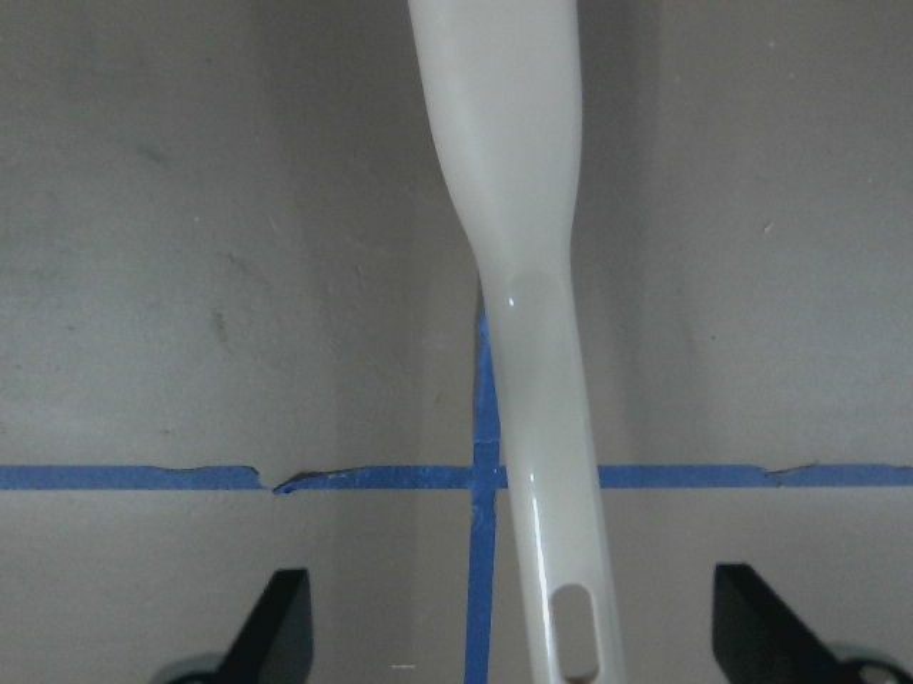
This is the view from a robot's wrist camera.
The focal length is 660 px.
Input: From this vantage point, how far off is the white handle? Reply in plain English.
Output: Roughly 15.8 centimetres.
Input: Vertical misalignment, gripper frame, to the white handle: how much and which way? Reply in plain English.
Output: Jog 12.6 centimetres up.
